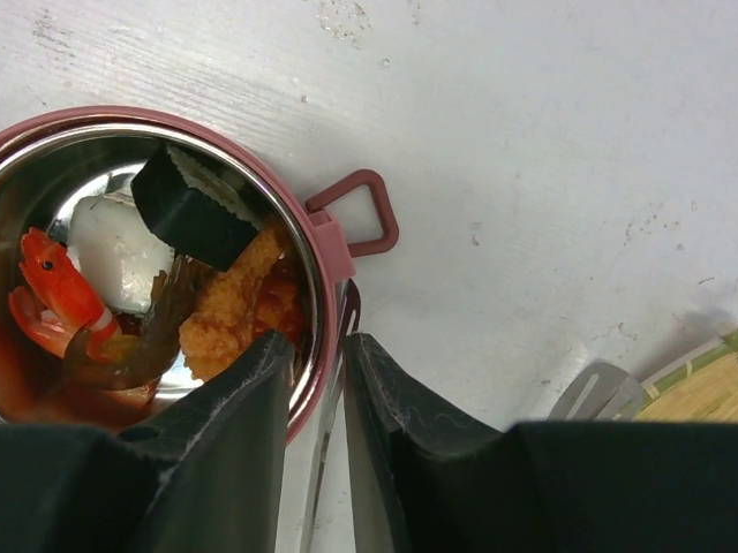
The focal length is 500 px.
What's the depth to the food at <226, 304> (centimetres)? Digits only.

19.6

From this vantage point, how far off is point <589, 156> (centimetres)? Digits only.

24.7

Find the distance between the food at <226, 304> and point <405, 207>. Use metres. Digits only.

0.095

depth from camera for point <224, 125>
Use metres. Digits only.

0.215

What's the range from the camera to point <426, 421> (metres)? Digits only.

0.080

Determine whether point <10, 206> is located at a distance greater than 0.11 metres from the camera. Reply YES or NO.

YES

